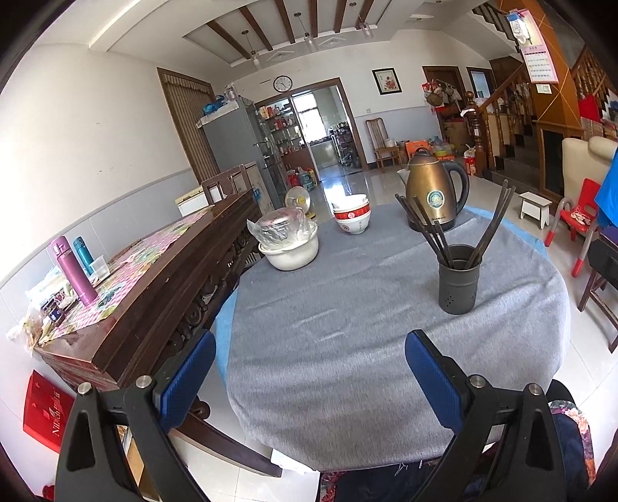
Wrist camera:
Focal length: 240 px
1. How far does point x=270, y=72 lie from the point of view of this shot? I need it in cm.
340.1 cm
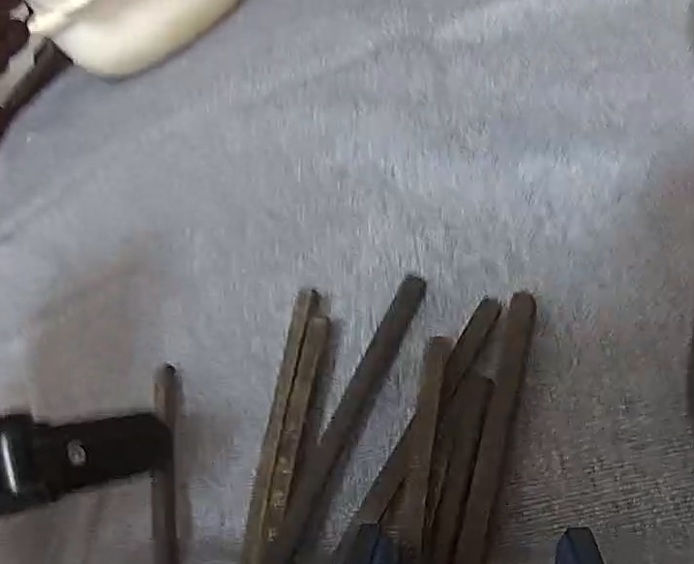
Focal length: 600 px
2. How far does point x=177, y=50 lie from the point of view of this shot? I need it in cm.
39.4 cm
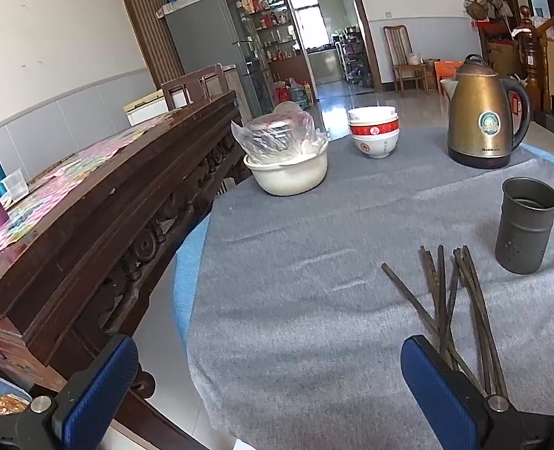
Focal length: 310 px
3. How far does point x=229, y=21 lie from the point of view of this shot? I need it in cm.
243.4 cm
